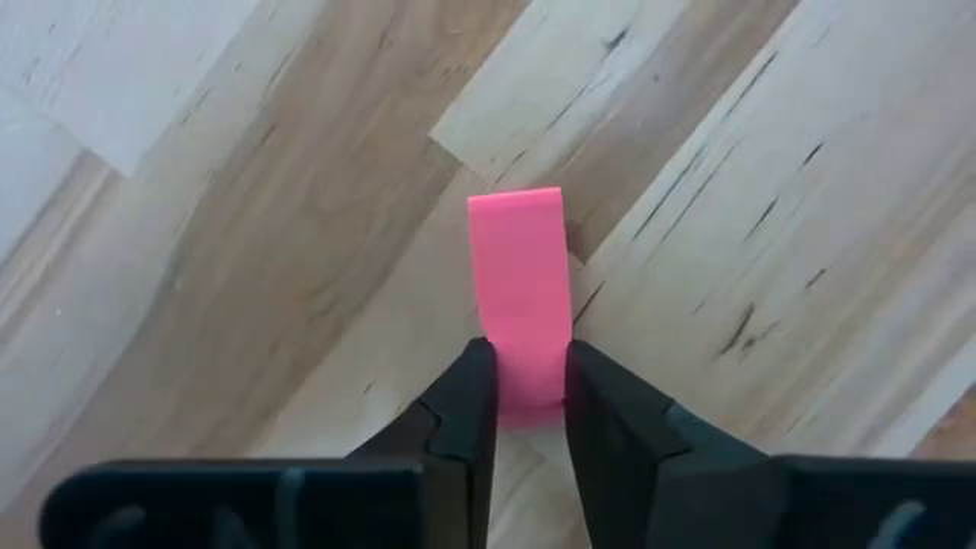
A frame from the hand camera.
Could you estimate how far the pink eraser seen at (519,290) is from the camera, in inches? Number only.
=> 3.9
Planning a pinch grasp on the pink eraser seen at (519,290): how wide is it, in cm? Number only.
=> 1.8
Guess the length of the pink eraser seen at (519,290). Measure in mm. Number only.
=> 47
